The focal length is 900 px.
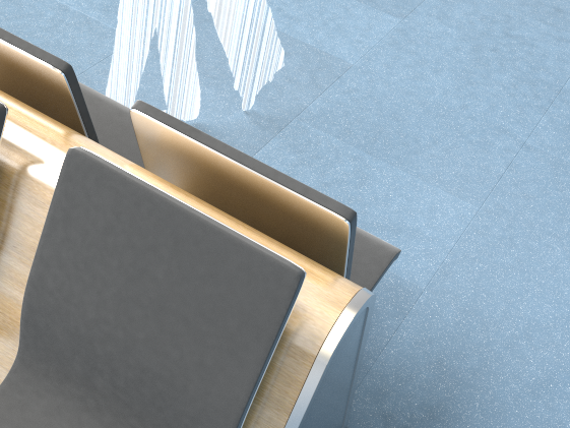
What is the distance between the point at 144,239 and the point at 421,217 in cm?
164

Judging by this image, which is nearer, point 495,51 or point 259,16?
point 259,16

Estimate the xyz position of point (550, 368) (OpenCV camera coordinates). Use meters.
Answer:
(0.76, 0.44, 2.66)

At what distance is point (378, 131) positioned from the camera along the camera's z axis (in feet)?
11.1

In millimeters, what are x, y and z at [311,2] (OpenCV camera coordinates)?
(114, -934, 4012)

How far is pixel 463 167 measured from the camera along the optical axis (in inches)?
130

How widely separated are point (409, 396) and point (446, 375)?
15 centimetres

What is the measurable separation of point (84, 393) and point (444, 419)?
3.59 feet

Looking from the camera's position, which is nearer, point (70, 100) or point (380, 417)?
point (70, 100)

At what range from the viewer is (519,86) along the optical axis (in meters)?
3.79

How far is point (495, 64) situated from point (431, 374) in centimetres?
179

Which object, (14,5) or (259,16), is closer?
(259,16)

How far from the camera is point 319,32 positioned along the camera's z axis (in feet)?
12.6

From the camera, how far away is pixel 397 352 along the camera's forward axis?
2590 mm

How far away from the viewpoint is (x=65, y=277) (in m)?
1.65

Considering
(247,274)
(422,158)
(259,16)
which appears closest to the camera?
(247,274)

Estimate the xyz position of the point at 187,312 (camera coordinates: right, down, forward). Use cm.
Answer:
(-17, 17, 156)

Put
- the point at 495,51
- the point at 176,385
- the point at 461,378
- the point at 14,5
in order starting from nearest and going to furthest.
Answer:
1. the point at 176,385
2. the point at 461,378
3. the point at 14,5
4. the point at 495,51

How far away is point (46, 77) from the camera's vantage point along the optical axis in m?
1.83

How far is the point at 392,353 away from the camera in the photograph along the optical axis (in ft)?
8.48

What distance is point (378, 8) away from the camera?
161 inches

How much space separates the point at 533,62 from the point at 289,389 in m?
2.77

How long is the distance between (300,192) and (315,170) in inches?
59.5
